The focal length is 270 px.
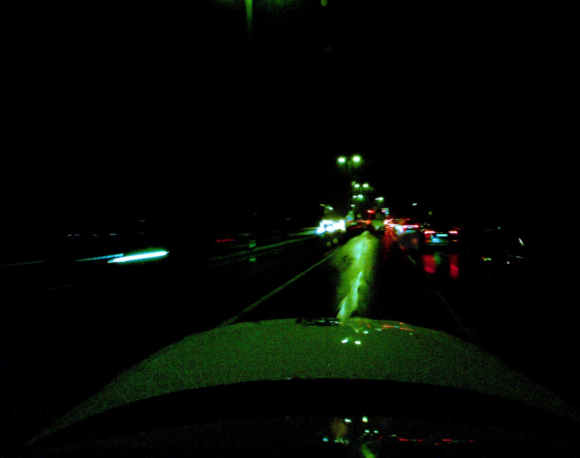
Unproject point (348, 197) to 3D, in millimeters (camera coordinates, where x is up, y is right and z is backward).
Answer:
(4363, 8154, -36699)

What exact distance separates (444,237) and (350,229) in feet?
67.1

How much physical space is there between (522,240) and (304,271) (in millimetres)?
5351

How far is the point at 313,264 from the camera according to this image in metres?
9.48

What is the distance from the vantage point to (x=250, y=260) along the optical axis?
9314mm

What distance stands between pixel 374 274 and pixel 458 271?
103 inches

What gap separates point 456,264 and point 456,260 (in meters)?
0.98

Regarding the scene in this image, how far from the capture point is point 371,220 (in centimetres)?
3429

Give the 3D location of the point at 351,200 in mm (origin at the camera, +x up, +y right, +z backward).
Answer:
(3898, 8554, -36544)

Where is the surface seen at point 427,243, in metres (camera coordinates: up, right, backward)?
(-0.83, 7.66, -14.41)

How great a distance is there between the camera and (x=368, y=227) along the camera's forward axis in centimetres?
3447

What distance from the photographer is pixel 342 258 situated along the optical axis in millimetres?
10766

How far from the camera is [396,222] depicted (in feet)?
133

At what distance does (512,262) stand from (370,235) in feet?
102

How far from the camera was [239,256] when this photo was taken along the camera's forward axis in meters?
8.19

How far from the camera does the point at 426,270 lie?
25.4ft

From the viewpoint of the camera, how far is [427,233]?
13810mm

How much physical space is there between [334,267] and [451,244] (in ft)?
31.6
